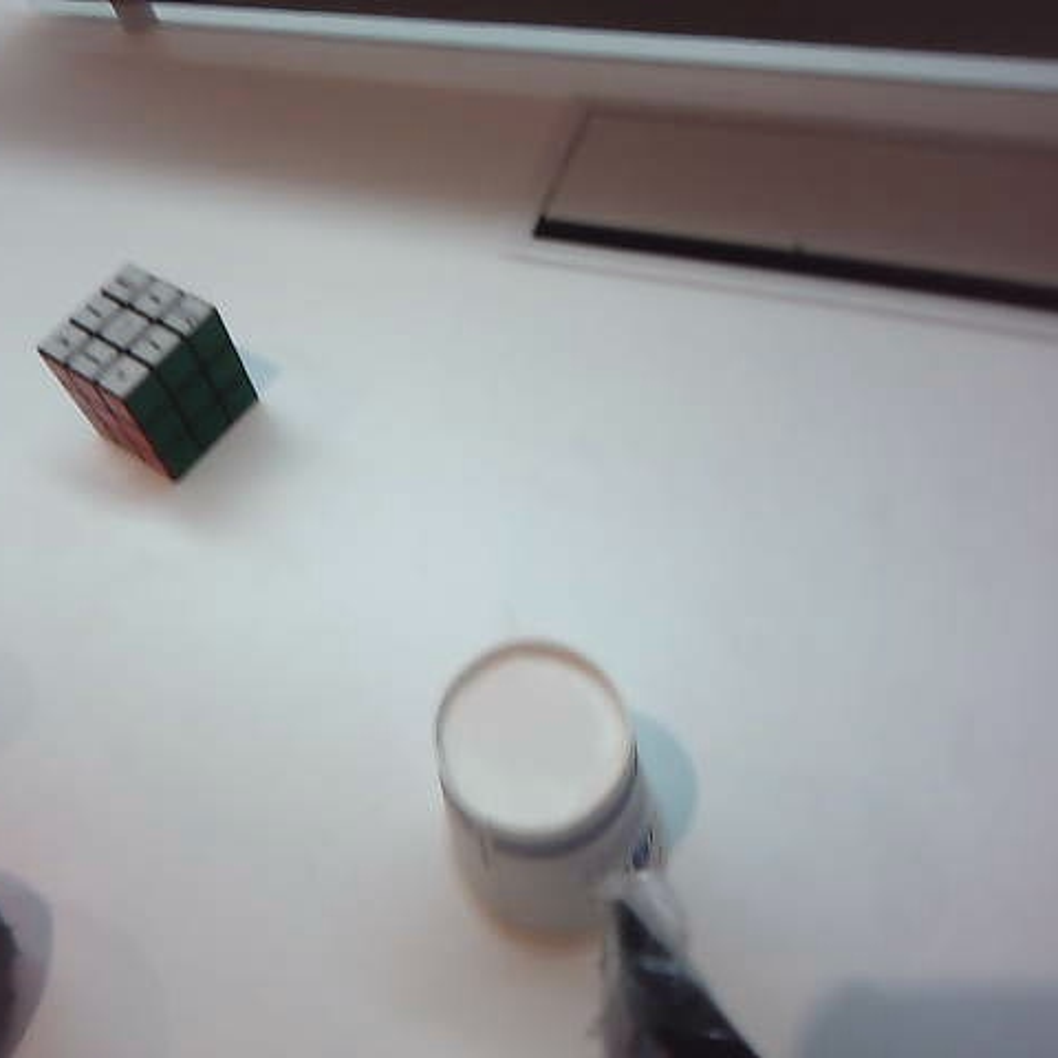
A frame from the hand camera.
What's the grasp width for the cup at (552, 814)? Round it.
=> 0.05 meters
